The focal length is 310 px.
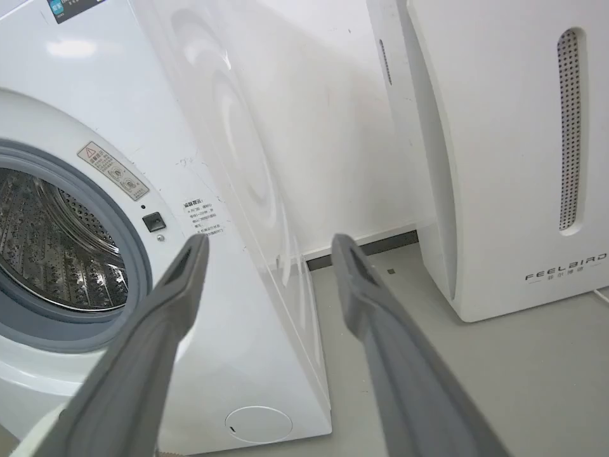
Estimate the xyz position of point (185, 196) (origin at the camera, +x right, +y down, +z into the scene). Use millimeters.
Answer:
(-130, -35, 329)

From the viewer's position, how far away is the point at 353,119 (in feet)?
2.646

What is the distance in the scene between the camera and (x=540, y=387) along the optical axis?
550 mm

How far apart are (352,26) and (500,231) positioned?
1.760ft

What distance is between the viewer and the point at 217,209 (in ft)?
1.109

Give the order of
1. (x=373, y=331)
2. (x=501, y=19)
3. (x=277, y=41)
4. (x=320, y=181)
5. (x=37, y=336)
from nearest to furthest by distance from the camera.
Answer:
1. (x=373, y=331)
2. (x=501, y=19)
3. (x=37, y=336)
4. (x=277, y=41)
5. (x=320, y=181)

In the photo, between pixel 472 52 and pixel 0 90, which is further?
pixel 472 52

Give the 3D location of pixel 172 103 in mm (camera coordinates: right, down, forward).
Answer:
(-127, -121, 286)

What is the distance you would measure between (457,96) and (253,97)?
488mm

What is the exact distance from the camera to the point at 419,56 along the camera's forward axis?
0.463 meters

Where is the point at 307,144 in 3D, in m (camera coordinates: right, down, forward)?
(0.008, -0.223, 0.830)

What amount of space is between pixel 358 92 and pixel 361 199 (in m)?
0.284

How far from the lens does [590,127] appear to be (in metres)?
0.479

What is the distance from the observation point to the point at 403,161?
0.680 metres

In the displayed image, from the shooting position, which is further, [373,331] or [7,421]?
[7,421]

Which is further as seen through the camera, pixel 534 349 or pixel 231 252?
pixel 534 349

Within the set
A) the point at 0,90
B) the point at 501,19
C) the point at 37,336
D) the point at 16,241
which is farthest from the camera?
the point at 16,241

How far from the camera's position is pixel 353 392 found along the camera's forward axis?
0.631m

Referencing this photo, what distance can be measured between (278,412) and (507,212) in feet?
1.625

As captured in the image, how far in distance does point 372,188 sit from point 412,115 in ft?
1.203

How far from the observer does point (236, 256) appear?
367 mm

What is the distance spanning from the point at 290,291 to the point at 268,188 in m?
0.241

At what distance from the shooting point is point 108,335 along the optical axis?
1.436ft
